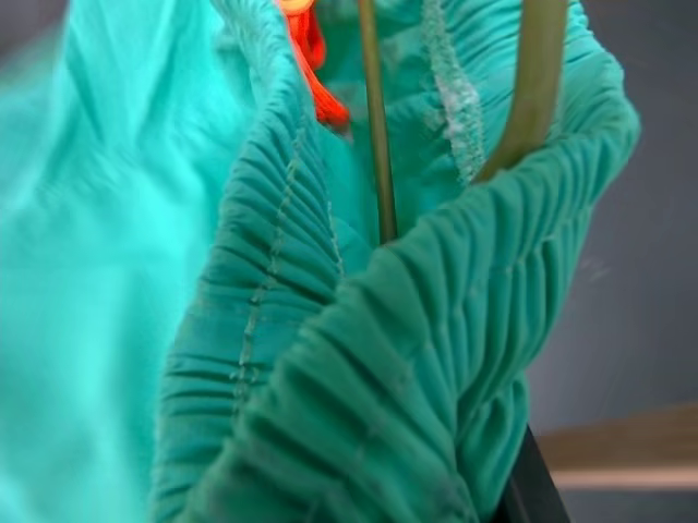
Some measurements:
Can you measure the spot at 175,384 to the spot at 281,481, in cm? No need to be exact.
It's about 3 centimetres.
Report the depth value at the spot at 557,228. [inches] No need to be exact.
Estimated at 3 inches.
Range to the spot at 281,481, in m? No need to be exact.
That's 0.06 metres.
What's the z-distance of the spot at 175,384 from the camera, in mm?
Estimated at 83 millimetres.
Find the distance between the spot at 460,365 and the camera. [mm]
Maybe 71 millimetres.
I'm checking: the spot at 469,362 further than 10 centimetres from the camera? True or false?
False
